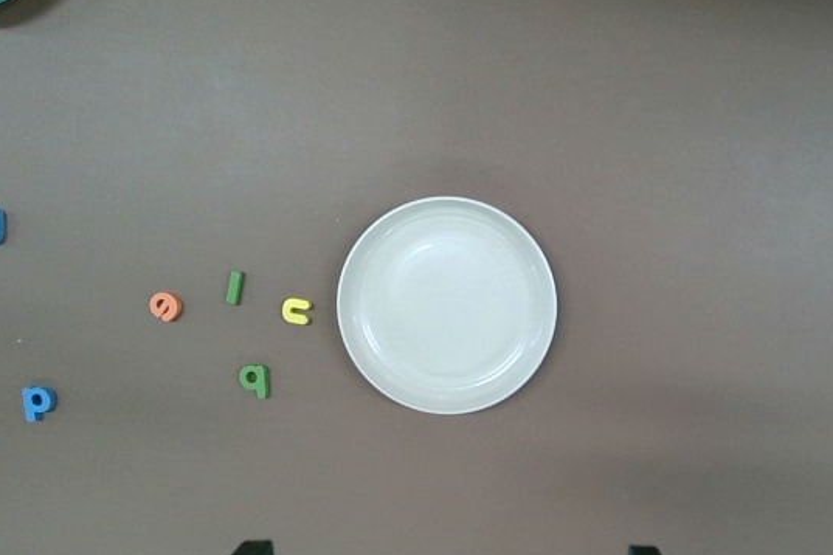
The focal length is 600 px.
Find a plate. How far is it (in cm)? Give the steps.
Pixel: (449, 292)
Endpoints: (337, 305), (556, 305)
Apparent size = 556 - 337 = 219 px
True size ~ 19.8 cm
Depth = focal length * true size / apparent size = 600 * 19.8 / 219 = 54.2 cm
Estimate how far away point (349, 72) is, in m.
0.529
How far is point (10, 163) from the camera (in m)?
0.538
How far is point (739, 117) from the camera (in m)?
0.542
